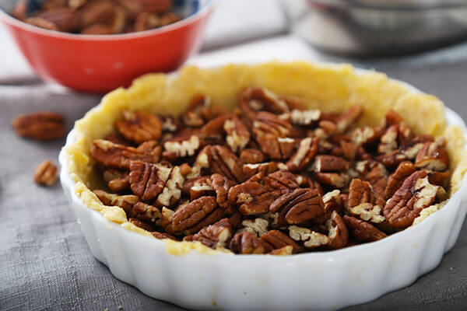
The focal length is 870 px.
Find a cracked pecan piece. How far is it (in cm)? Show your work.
Position in the image: (120, 155)
Endpoints: (90, 151), (159, 159)
Apparent size = sqrt((159 - 90)**2 + (159 - 151)**2) = 69 px
Physical size ~ 3.8 cm
Depth = focal length * physical size / apparent size = 870 * 3.8 / 69 = 47.9 cm
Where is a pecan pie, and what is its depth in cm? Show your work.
Position in the image: (270, 174)
Endpoints: (96, 171), (447, 177)
Apparent size = sqrt((447 - 96)**2 + (177 - 171)**2) = 351 px
Physical size ~ 19.0 cm
Depth = focal length * physical size / apparent size = 870 * 19.0 / 351 = 47.1 cm
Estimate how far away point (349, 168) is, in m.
0.48
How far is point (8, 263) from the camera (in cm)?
45.8
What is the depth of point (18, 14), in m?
0.58
